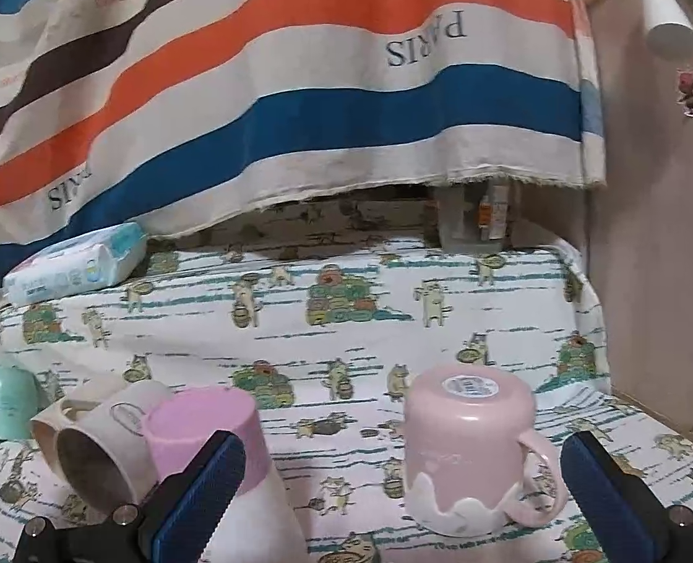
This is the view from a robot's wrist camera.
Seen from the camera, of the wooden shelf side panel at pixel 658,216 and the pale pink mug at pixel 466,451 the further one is the wooden shelf side panel.
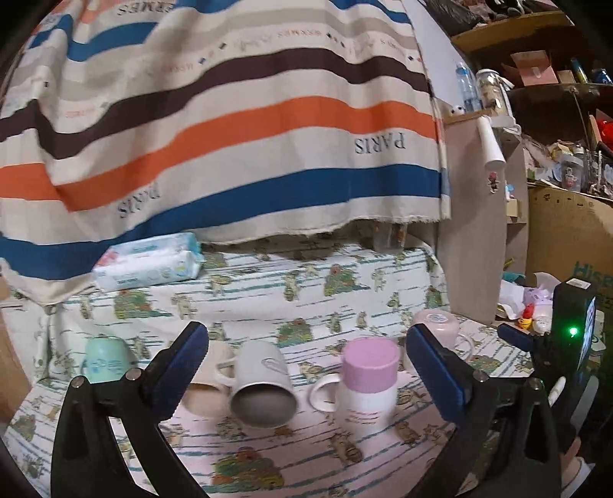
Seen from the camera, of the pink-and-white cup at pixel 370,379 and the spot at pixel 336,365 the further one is the spot at pixel 336,365.
